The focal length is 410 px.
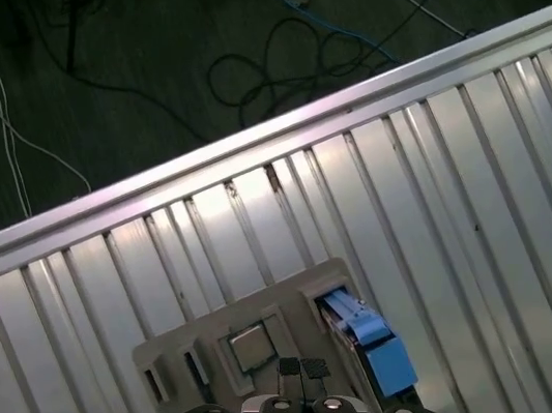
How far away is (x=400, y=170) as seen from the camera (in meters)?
0.387

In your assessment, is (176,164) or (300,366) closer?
(300,366)

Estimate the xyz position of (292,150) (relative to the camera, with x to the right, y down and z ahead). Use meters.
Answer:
(0.015, -0.052, 0.385)

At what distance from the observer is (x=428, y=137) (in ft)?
1.282

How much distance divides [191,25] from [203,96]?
0.218m

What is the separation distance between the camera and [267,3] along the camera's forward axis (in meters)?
1.250

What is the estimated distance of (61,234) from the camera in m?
0.369

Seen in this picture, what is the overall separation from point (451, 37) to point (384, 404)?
4.336 ft

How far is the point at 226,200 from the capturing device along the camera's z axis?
14.90 inches

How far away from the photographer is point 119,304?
1.206 feet

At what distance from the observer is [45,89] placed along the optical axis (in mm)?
1208

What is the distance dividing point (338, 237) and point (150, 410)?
0.758ft

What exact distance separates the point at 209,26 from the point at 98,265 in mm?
1051

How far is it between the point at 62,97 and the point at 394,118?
3.707 feet

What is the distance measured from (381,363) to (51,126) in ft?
4.149

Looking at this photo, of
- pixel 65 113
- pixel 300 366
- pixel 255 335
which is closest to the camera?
pixel 300 366

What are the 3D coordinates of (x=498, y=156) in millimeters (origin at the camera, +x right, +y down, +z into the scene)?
(212, -47, 392)

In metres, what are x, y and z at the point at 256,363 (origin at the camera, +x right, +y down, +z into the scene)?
(-0.017, 0.137, 0.352)

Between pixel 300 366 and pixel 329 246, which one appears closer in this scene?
pixel 300 366

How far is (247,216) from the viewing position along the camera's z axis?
38.1cm

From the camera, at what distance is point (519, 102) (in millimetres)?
396

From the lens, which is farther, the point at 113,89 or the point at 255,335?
the point at 113,89

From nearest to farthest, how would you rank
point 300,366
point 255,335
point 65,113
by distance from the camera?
1. point 300,366
2. point 255,335
3. point 65,113
